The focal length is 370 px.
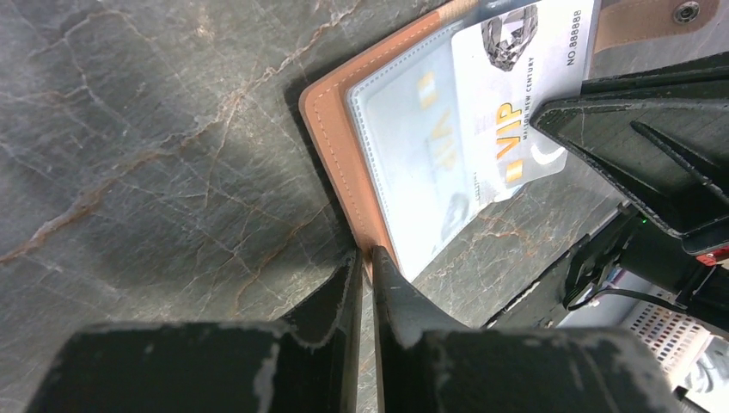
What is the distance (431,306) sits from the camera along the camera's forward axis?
0.086m

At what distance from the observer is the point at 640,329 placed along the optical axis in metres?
0.645

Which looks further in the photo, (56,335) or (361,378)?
(361,378)

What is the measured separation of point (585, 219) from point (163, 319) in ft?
1.048

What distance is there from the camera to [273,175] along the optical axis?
0.113 metres

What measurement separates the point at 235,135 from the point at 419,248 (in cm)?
9.8

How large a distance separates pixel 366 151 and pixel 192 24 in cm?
6.2

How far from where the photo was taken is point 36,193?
8.0cm

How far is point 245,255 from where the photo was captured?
0.392 ft

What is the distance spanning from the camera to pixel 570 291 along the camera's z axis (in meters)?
0.358

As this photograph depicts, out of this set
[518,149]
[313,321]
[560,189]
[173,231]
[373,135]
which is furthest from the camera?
[560,189]

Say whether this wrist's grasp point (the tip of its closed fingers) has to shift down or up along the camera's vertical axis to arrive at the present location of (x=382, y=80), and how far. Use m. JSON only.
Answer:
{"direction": "up", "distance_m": 0.059}

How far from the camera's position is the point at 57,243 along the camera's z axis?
0.086 metres

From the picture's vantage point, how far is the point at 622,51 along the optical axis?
220 mm

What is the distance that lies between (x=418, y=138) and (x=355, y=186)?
30 mm

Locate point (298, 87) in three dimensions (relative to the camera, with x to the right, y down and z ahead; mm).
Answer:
(-20, -34, 106)

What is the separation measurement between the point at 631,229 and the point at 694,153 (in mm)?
273

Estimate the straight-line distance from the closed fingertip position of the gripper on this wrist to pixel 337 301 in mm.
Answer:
60

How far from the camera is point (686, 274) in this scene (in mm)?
334

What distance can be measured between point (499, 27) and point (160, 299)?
143 millimetres

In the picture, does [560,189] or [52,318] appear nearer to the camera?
[52,318]

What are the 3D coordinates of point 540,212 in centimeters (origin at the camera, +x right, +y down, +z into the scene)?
(11.4, 0.3, 24.8)

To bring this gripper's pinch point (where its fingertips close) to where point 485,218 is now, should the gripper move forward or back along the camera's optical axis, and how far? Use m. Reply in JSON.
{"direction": "forward", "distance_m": 0.056}

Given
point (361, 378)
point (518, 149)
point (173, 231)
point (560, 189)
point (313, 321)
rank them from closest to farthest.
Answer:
point (313, 321) < point (173, 231) < point (518, 149) < point (361, 378) < point (560, 189)

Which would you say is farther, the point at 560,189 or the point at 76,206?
the point at 560,189

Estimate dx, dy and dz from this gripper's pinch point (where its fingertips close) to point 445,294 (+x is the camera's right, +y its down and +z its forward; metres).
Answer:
(0.046, 0.032, 0.067)

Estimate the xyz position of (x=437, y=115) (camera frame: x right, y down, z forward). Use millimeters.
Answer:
(25, -34, 139)
